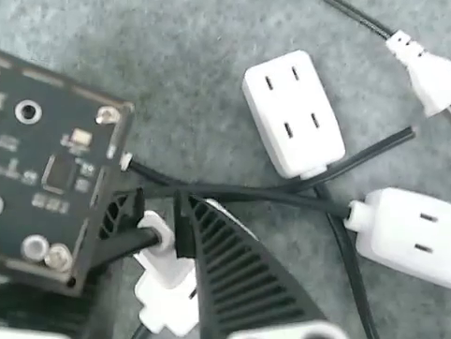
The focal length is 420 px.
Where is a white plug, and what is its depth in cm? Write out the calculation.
Location: (287, 101)
Edge pixels: (272, 60), (316, 174)
Size in pixels = √((316 − 272)² + (174 − 60)²) = 122 px
Actual size ≈ 5.4 cm
Distance from the camera = focal length × actual size ÷ size in pixels = 420 × 5.4 ÷ 122 = 18.6 cm
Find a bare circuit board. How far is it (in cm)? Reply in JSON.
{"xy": [3, 149], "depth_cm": 8.5}
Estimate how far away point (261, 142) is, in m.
0.198
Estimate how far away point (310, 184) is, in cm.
19.0
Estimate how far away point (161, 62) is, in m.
0.211
